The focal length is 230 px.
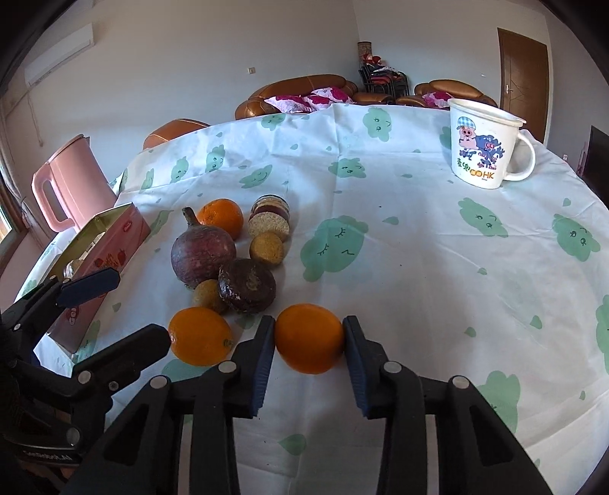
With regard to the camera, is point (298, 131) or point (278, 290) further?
point (298, 131)

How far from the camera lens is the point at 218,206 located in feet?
0.63

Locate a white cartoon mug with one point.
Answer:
[485, 142]

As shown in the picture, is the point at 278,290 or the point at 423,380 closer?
the point at 423,380

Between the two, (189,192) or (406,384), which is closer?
(406,384)

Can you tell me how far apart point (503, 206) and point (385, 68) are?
4.19 m

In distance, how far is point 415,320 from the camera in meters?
0.12

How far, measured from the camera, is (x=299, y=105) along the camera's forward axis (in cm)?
205.2

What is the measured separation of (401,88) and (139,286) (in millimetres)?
4369

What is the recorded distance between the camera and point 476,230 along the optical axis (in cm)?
16.7

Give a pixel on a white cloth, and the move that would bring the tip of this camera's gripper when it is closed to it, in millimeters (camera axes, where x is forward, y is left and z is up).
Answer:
(437, 266), offset (19, -92, 33)

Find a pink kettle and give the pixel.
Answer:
(72, 185)

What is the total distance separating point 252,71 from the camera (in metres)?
2.09

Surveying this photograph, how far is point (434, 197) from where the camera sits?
209 mm

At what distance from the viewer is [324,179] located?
10.06 inches

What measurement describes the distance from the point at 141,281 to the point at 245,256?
11.7 centimetres

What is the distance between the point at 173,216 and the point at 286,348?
25.2 centimetres

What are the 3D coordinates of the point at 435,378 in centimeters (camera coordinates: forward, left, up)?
(9.7, -6.7, -6.0)

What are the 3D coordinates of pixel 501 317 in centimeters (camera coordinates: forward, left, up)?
(10.9, -12.6, -3.6)

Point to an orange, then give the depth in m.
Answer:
[309, 336], 0.101 m

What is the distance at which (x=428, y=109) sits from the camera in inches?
11.40
